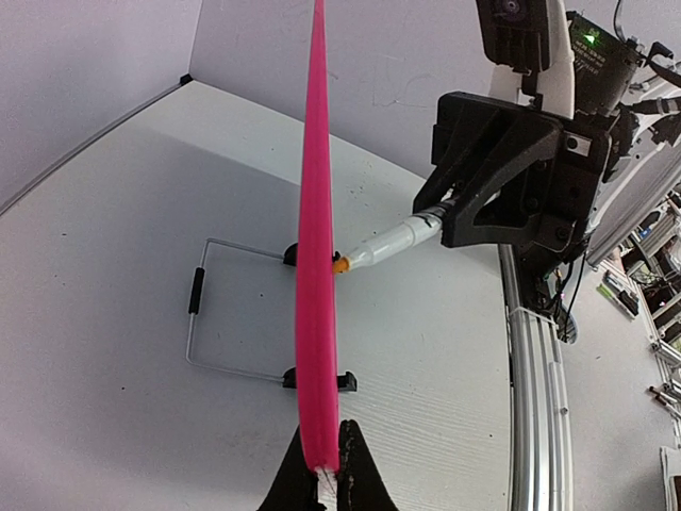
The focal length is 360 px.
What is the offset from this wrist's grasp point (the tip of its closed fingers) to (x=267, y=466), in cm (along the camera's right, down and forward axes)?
(-5.8, 14.4, 18.9)

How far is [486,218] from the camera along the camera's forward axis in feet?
0.510

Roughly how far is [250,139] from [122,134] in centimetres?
22.0

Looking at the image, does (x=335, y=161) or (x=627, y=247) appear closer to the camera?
(x=335, y=161)

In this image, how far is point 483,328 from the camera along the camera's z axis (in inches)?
19.24

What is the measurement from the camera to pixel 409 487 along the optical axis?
30.6cm

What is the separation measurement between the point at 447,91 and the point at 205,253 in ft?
1.703

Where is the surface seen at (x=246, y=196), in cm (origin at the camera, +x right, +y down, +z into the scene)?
(-12.1, -7.5, 50.2)

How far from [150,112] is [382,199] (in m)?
0.445

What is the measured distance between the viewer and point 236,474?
26.9 cm

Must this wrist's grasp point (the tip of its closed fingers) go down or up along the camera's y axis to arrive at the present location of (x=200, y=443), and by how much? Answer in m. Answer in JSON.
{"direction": "down", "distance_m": 0.120}

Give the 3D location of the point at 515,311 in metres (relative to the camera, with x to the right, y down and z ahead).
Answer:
(0.298, 0.101, 0.530)

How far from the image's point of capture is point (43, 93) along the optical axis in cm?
35.0

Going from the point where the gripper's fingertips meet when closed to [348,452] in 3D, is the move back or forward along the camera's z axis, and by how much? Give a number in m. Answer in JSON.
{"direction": "back", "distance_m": 0.019}

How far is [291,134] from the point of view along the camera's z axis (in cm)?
65.2

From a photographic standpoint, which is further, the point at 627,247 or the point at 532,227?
the point at 627,247

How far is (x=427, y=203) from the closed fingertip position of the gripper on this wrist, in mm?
98

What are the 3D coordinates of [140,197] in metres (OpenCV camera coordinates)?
(-0.253, -0.069, 0.434)

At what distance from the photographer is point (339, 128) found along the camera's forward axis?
0.725 m

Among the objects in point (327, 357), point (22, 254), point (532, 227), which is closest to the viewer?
point (327, 357)

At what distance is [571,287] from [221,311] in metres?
0.657

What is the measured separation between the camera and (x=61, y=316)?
0.296 metres

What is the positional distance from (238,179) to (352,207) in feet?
0.595

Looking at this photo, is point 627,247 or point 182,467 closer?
point 182,467

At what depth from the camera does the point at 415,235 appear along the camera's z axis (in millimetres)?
123

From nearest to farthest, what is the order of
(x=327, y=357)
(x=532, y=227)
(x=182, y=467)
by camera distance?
1. (x=327, y=357)
2. (x=532, y=227)
3. (x=182, y=467)

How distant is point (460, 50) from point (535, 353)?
20.87 inches
